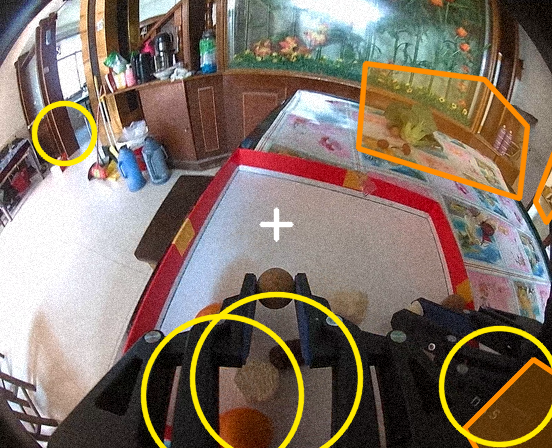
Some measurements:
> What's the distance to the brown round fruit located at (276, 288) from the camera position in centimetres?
~11.0 cm
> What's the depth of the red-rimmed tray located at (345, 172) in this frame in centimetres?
~21.8 cm
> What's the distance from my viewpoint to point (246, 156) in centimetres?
~22.9 cm
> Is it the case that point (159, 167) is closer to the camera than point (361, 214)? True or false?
false
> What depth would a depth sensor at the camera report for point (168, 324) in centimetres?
~12.5 cm
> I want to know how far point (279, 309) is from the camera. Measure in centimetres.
~14.2 cm
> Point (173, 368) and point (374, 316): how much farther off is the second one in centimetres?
~7.7 cm
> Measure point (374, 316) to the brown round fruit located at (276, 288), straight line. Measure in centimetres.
~9.0 cm
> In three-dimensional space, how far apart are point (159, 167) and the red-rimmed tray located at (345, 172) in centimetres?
~147.2 cm
